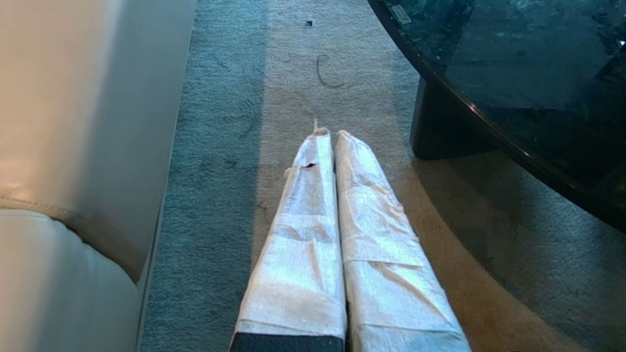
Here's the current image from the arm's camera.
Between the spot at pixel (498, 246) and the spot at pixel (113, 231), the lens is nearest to the spot at pixel (113, 231).
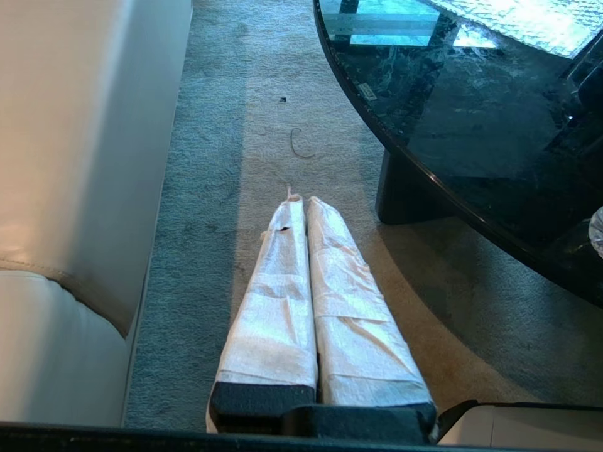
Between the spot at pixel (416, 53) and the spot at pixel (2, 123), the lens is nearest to the spot at pixel (2, 123).
